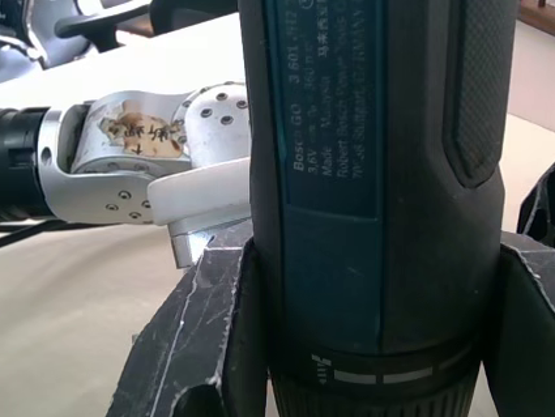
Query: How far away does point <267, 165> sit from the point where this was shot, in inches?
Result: I'd say 2.8 inches.
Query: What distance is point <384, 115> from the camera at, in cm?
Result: The camera is 6.0 centimeters from point <384, 115>.
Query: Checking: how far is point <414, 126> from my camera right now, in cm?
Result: It's about 6.0 centimeters away.
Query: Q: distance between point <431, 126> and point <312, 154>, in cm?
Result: About 1.5 centimeters apart.
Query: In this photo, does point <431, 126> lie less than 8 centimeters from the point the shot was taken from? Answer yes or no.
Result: Yes.
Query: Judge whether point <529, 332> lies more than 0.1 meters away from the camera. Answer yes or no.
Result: No.
